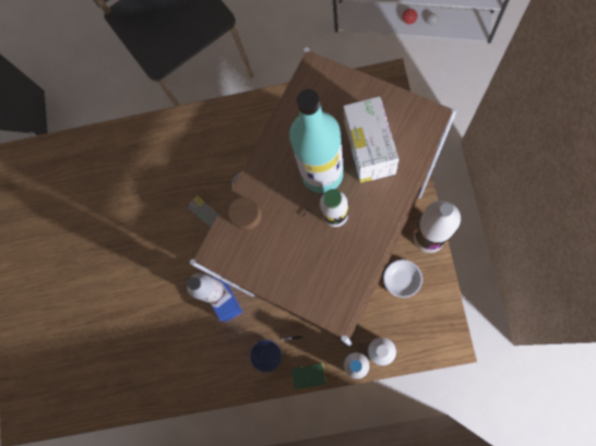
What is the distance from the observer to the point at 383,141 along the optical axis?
92.4cm

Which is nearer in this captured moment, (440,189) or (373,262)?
(373,262)

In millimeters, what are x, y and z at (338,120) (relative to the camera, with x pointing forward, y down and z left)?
(1026, -192, -77)

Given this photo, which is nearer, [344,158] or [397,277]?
[344,158]

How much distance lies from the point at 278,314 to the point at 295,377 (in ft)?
0.600

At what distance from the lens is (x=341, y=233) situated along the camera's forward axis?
97.5 cm

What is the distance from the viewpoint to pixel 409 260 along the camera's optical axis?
153.1 cm

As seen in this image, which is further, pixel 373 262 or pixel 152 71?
pixel 152 71

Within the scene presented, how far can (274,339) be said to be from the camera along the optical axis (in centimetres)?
152.0

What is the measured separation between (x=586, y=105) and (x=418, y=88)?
1.351 m

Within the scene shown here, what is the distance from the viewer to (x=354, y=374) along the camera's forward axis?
133.5 centimetres

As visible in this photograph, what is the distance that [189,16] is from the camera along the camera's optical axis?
2300mm

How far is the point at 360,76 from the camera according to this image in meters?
1.042

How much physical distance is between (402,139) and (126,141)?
3.340ft

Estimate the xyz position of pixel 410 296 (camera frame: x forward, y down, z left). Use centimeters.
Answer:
(148.4, 20.0, -30.9)

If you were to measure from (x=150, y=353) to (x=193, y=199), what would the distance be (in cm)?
46.0

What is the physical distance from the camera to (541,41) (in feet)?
4.889
